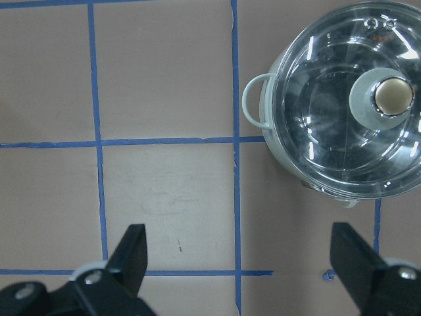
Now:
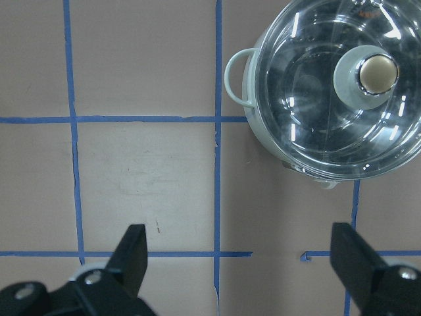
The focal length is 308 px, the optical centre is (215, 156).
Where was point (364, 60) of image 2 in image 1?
[379, 82]
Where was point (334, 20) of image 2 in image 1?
[348, 41]
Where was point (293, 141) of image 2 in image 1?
[311, 159]
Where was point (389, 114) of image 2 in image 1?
[407, 132]
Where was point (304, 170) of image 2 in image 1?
[323, 190]
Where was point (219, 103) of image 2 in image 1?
[237, 124]
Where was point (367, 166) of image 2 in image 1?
[388, 183]
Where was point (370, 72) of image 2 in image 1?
[386, 94]
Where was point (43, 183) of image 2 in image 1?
[71, 204]
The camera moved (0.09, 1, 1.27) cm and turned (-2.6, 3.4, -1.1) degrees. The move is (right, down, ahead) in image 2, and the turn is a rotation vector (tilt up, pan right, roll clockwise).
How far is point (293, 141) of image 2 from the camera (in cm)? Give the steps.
Same point in image 1: (311, 159)
Lens distortion: small
With the camera's turn undone = (311, 159) rotated by (2.6, -3.4, 1.1) degrees = (291, 147)
Disparity in y = 147 - 141 = 6 px, too small to triangulate
Depth by eye: about 46.4 cm
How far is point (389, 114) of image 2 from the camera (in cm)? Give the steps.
Same point in image 1: (407, 132)
Lens distortion: small
With the camera's turn undone = (407, 132) rotated by (2.6, -3.4, 1.1) degrees = (384, 122)
Disparity in y = 122 - 114 = 8 px, too small to triangulate
Depth by eye: about 40.9 cm
